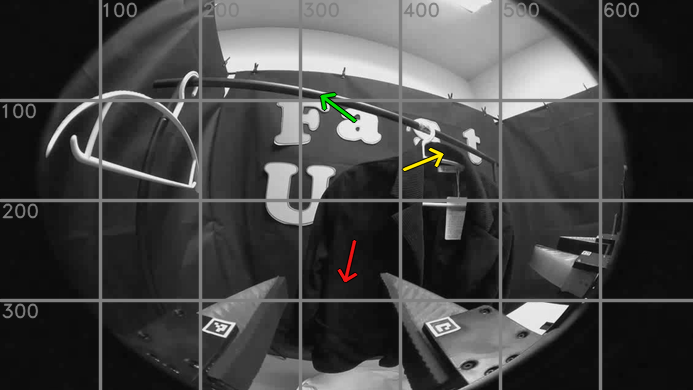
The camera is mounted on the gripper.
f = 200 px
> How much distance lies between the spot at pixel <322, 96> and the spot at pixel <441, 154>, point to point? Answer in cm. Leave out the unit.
27.7
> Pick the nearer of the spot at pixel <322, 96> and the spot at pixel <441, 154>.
spot at pixel <322, 96>
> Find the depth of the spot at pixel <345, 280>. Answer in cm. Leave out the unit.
35.8
